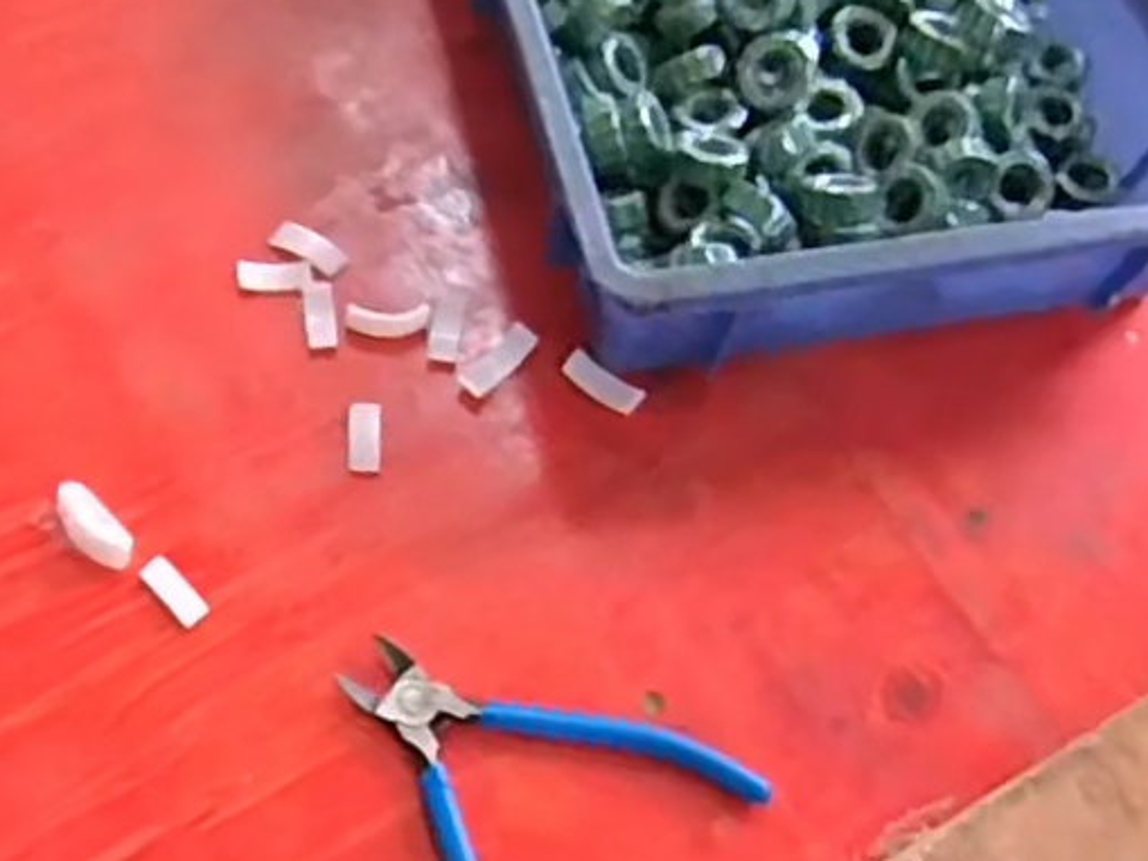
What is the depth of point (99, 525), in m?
0.481
